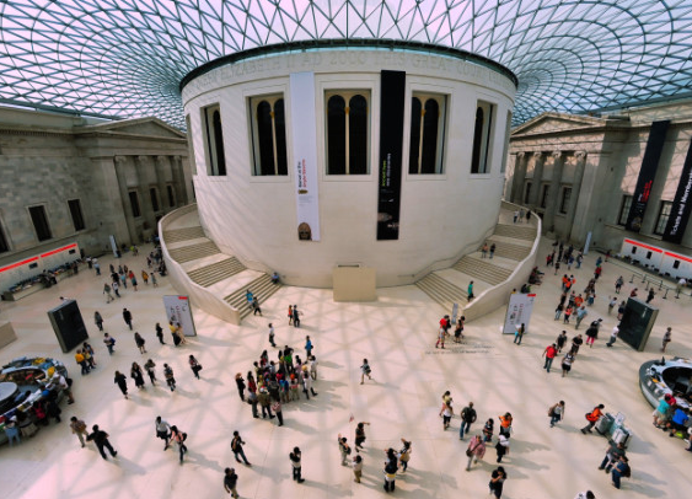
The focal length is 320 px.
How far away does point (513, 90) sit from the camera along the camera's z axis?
80.6ft

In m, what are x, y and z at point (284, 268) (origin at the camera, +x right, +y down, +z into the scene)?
(-4.12, 1.28, 21.92)

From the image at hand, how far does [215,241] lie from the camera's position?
2533 centimetres

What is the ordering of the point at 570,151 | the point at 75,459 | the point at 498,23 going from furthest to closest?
the point at 570,151 → the point at 498,23 → the point at 75,459

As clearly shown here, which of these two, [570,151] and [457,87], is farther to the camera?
[570,151]

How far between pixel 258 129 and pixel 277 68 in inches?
156

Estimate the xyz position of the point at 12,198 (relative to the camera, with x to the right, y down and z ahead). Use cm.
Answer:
(-2341, -359, 2302)

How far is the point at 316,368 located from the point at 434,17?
23.4 m

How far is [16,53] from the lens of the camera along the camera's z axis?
23939mm

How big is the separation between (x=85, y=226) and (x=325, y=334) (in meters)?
26.6

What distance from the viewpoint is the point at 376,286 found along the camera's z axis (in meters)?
21.9

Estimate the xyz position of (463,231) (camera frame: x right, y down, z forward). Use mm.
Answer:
(8436, -1277, 23116)

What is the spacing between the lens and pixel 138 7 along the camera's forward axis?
21.9 meters

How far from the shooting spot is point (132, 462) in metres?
9.76

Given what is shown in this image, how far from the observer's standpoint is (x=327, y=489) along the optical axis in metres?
8.78

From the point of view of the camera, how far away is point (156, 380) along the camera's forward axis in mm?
13138

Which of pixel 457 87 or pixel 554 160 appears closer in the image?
pixel 457 87

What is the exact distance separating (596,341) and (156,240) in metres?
35.9

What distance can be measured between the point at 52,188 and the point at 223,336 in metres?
21.9

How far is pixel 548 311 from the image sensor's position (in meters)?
18.4

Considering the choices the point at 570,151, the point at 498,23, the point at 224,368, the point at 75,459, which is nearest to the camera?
the point at 75,459

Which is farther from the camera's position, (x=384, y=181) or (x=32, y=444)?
(x=384, y=181)

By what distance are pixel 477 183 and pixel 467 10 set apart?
11427 millimetres
